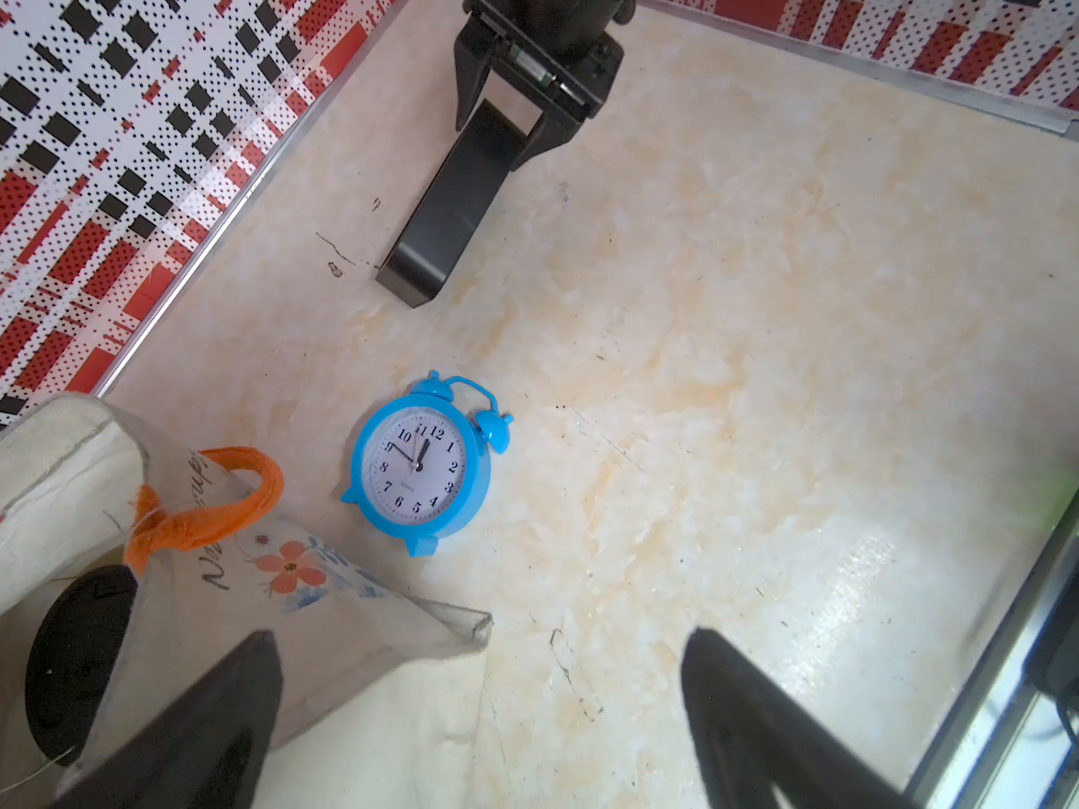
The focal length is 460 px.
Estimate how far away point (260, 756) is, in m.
0.088
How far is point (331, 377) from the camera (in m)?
0.432
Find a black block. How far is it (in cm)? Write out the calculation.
Pixel: (454, 203)
Edge pixels: (426, 190), (479, 222)
Apparent size = √((479 - 426)² + (222 - 190)²) = 62 px
Real size ≈ 4.5 cm
Distance = focal length × real size / apparent size = 460 × 4.5 / 62 = 33.4 cm
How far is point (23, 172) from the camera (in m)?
0.403
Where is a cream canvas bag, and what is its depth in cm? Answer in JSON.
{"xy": [35, 475], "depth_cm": 21.7}
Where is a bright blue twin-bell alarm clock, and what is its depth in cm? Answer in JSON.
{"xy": [421, 462], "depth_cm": 35.8}
